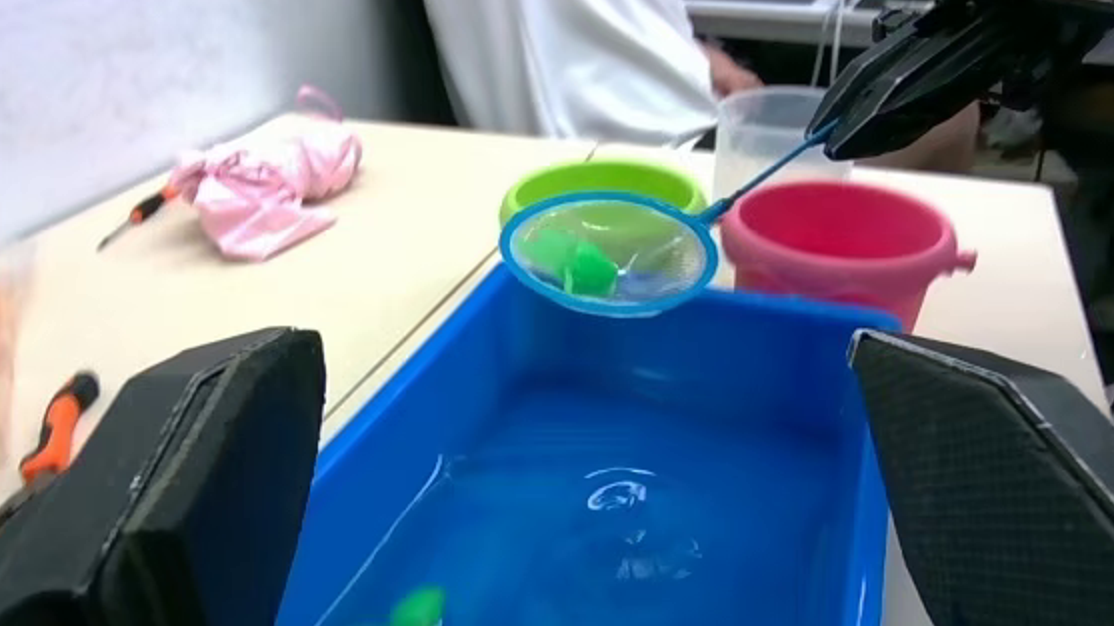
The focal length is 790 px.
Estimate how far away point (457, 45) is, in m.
0.990
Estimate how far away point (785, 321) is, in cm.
32.9
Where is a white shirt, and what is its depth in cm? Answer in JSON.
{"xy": [563, 31], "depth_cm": 93.6}
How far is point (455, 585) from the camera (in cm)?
30.2
